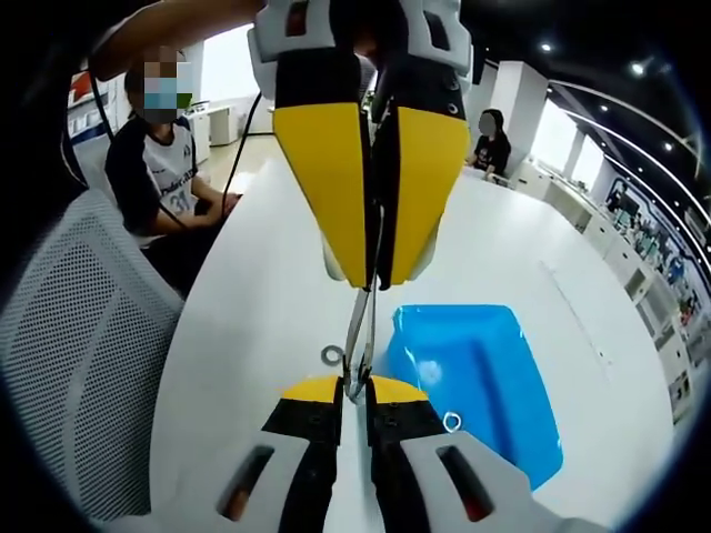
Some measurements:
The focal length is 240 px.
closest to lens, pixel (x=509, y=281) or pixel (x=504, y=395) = pixel (x=504, y=395)
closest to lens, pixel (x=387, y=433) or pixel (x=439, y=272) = pixel (x=387, y=433)
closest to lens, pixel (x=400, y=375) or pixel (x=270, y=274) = pixel (x=400, y=375)
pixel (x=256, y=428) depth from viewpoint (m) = 0.13
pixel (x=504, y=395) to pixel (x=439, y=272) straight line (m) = 0.18
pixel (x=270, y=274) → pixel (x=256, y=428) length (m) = 0.16
